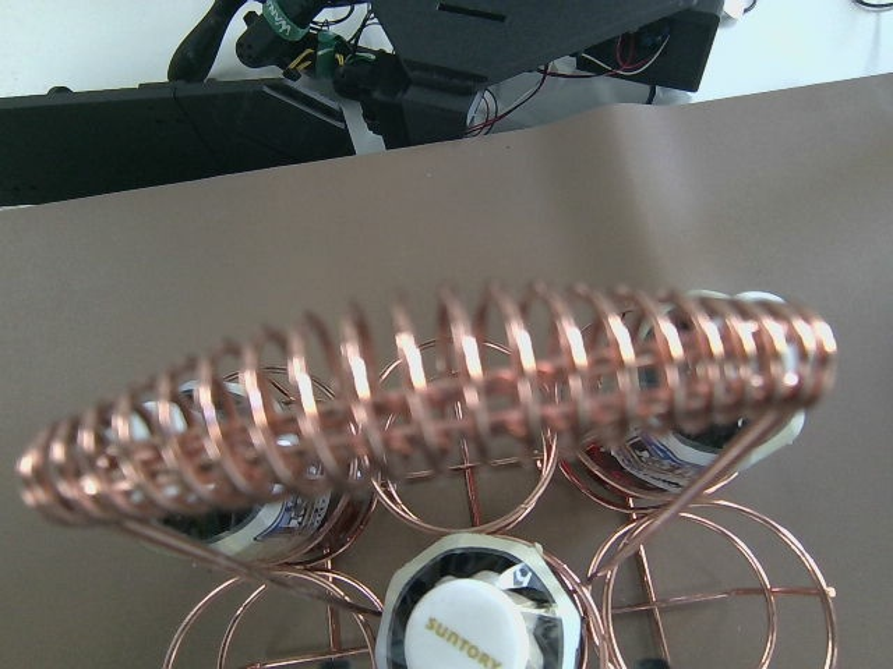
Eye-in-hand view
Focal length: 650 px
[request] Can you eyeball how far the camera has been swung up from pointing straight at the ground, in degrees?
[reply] approx. 21°
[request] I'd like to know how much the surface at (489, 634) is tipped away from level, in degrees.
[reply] approx. 10°
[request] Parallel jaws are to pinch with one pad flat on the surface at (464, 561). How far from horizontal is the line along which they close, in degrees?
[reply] approx. 50°
